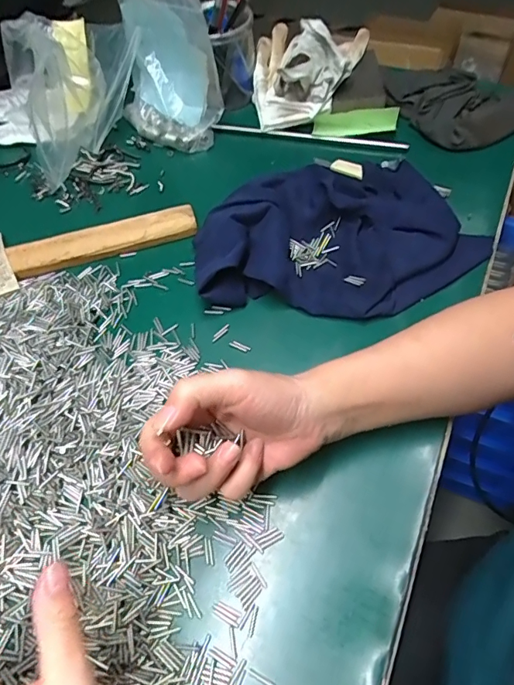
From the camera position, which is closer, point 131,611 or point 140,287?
point 131,611

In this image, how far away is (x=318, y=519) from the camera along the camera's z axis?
326 mm

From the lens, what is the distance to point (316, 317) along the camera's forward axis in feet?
1.34

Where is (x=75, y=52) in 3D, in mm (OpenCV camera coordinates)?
(-215, -344, 543)

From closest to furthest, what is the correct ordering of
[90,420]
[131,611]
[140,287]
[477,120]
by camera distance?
[131,611] < [90,420] < [140,287] < [477,120]

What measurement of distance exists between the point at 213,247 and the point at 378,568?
28.9 centimetres

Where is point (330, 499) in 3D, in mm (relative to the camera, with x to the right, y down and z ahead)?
(53, 113, 331)

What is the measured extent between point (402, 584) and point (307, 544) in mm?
65

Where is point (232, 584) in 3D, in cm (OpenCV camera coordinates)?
(-1.6, 16.3, 30.9)

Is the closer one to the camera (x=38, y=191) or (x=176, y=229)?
(x=176, y=229)

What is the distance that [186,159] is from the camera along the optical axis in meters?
0.54

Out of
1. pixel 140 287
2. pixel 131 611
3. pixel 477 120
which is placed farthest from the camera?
pixel 477 120

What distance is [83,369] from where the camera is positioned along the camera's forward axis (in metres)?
0.40

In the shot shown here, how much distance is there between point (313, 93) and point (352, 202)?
0.18 meters

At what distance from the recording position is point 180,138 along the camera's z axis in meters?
0.54

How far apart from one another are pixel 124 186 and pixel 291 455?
1.241 ft

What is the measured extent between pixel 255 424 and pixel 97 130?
44.2 cm

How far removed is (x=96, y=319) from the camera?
0.43 meters

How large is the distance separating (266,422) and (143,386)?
148mm

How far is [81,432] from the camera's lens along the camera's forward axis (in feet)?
1.18

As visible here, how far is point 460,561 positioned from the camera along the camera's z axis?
42.3 cm

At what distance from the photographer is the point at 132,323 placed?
424 mm
